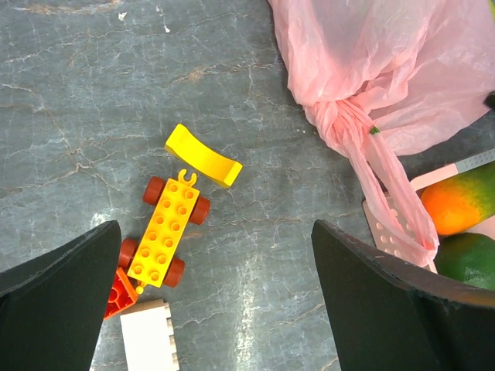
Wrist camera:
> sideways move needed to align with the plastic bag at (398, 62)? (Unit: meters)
right 0.152 meters
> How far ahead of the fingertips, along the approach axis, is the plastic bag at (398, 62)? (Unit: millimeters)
177 millimeters
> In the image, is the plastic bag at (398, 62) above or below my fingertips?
above
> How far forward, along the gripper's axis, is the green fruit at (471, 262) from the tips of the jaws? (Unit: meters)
0.072 meters
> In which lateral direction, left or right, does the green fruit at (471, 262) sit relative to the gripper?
right
